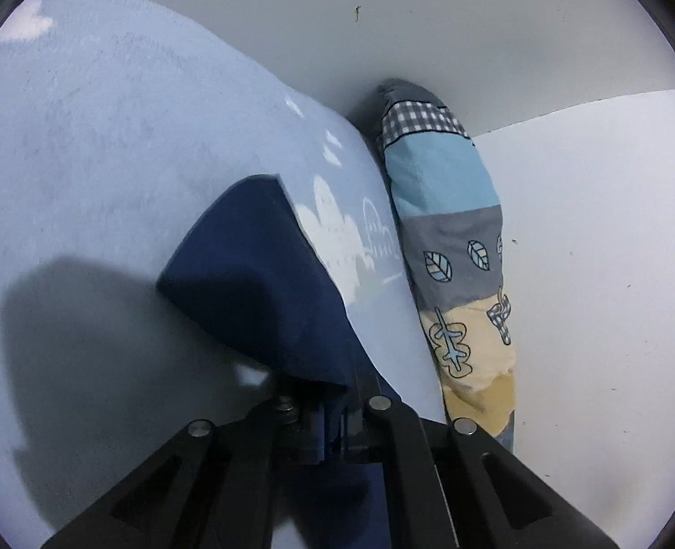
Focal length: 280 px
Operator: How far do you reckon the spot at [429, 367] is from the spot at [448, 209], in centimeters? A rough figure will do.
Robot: about 25 cm
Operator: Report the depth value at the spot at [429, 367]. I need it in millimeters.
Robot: about 416 mm
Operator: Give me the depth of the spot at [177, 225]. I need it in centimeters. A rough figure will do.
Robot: about 12 cm
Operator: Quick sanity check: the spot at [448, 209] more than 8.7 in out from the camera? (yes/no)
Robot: yes
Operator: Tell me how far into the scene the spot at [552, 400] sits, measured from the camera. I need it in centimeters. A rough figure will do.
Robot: about 76 cm
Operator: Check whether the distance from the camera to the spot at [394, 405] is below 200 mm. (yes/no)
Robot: yes
